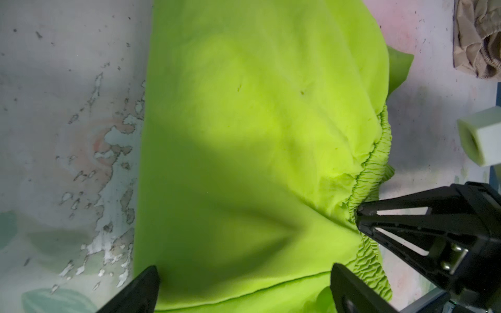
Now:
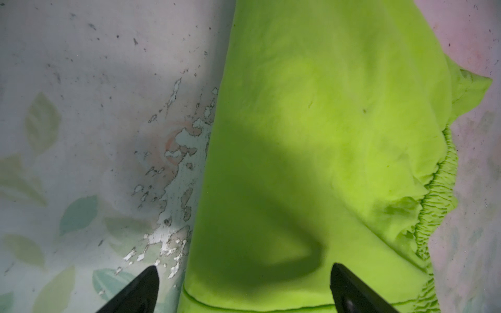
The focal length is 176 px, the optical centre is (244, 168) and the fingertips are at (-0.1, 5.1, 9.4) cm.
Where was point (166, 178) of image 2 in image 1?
[99, 181]
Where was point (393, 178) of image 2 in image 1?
[336, 157]
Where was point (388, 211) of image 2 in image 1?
[333, 188]
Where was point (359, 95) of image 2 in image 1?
[294, 76]
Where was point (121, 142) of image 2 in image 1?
[37, 147]
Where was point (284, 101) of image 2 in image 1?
[206, 86]
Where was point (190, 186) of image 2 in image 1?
[129, 186]
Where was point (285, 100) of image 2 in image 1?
[207, 85]
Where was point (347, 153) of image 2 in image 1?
[289, 136]
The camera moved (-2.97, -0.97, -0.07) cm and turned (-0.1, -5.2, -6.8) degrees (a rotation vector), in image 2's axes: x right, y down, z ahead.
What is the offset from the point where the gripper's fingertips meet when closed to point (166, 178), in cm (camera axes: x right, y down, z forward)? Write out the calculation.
Match in image 1: (99, 181)
Lens distortion: small
With the camera's turn undone = (99, 181) rotated by (0.1, 5.2, 6.8) degrees = (124, 165)
Shift in x = 124 - 166 = -42 px
Pixels from centre = 124 - 244 = -120 px
Depth = (focal length * move right - pixels from centre * move ahead) / shift = (176 * (-2.97) - (-120) * (-0.07)) / (-42) = (-522.72 - 8.4) / (-42) = -531.12 / (-42) = 12.6 cm
Right of the camera = (x - centre x) * depth / focal length = (166 - 244) * 12.6 / 176 = -5.6 cm
Down from the camera = (y - centre y) * depth / focal length = (178 - 168) * 12.6 / 176 = 0.7 cm
Offset = (right, down, depth) - fingertips = (-5.6, 0.7, 12.6) - (-0.1, 5.1, 9.4) = (-5.5, -4.4, 3.2) cm
Is that point where the fingertips would close? no
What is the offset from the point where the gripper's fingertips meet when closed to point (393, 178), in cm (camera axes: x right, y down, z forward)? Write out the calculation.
Match in image 1: (336, 157)
Lens distortion: small
With the camera's turn undone = (336, 157) rotated by (0.1, 5.2, 6.8) degrees = (358, 169)
Shift in x = 358 - 393 = -35 px
Pixels from centre = 358 - 244 = 114 px
Depth = (focal length * move right - pixels from centre * move ahead) / shift = (176 * (-2.97) - 114 * (-0.07)) / (-35) = (-522.72 - (-7.98)) / (-35) = -514.74 / (-35) = 14.7 cm
Right of the camera = (x - centre x) * depth / focal length = (393 - 244) * 14.7 / 176 = 12.4 cm
Down from the camera = (y - centre y) * depth / focal length = (178 - 168) * 14.7 / 176 = 0.8 cm
Offset = (right, down, depth) - fingertips = (12.4, 0.8, 14.7) - (-0.1, 5.1, 9.4) = (12.5, -4.3, 5.3) cm
Is that point where the fingertips would close? no
